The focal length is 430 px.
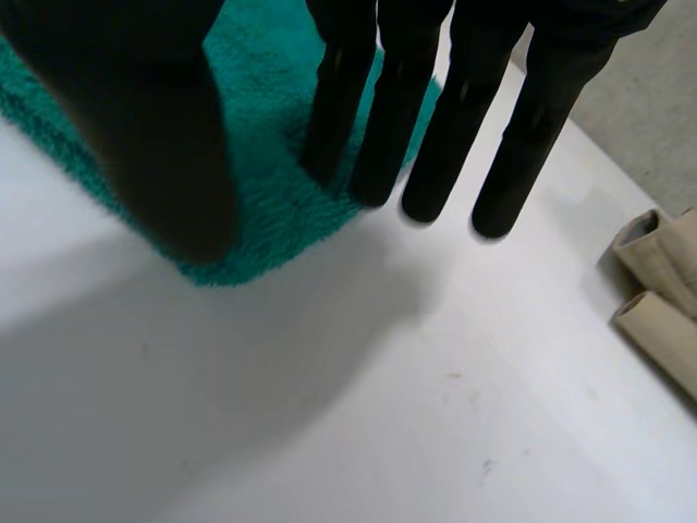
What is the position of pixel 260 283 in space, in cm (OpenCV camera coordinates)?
(-3.0, 0.9, 15.2)

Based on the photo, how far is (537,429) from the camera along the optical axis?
18.0 cm

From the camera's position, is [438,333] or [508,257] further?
[508,257]

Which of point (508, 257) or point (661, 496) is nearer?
point (661, 496)

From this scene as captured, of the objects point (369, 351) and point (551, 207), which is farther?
point (551, 207)

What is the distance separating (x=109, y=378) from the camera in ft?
0.381

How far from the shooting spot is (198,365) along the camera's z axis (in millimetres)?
128

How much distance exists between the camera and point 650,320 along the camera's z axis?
0.253 metres

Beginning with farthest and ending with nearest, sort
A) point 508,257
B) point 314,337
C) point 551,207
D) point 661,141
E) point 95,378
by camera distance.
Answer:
point 661,141
point 551,207
point 508,257
point 314,337
point 95,378

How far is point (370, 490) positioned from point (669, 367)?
0.218 m

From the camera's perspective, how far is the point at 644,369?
0.255m

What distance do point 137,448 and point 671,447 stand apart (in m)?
0.257

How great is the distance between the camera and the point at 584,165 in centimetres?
48.4

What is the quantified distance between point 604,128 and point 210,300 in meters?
0.646

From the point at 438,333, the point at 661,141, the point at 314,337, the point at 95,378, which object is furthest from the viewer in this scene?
the point at 661,141

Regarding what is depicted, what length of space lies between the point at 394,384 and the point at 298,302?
0.151ft

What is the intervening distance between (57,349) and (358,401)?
9.1 centimetres

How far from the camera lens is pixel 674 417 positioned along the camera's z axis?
0.241 m

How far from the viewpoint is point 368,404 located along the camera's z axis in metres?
0.147

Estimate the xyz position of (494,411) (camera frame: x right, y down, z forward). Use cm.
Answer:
(6.1, 6.2, 17.4)

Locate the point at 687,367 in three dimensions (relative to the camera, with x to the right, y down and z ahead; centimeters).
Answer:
(19.8, 6.3, 24.6)

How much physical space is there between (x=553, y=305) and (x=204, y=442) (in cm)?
20.7

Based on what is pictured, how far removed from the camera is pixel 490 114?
1.301 ft
